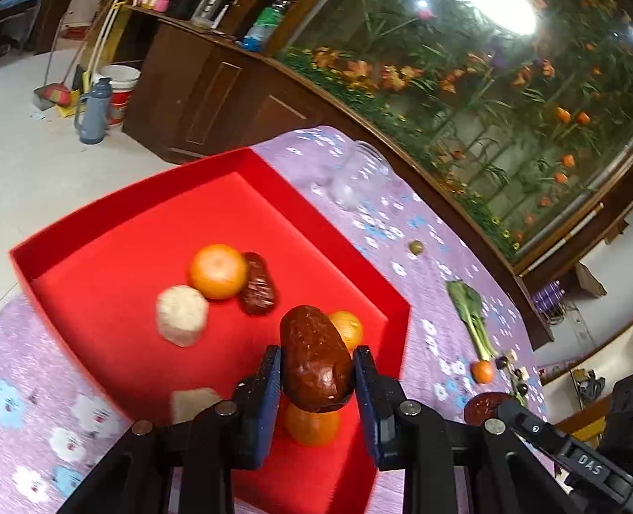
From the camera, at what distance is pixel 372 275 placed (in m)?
0.281

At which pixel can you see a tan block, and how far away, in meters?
(193, 402), 0.108 meters

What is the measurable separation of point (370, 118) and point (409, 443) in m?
1.391

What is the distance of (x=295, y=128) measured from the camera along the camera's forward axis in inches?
50.83

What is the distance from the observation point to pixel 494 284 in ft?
2.404

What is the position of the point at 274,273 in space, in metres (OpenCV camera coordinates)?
(-0.034, 0.014, 0.232)

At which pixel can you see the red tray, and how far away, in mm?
(103,228), 144 mm

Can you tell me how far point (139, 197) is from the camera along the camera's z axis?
0.532 feet

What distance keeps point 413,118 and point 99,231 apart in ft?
4.586

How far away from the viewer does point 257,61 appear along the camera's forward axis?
1.116 meters

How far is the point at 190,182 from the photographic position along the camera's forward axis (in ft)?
0.701

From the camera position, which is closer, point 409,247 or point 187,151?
point 409,247

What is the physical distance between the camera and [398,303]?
0.284 metres

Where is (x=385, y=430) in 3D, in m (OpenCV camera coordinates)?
(0.020, 0.049, 0.068)

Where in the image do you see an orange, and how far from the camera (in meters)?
[217, 271], 0.164 meters

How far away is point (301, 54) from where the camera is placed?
44.70 inches

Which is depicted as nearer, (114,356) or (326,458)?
(114,356)

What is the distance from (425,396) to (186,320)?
0.246 metres

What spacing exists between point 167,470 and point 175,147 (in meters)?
1.609
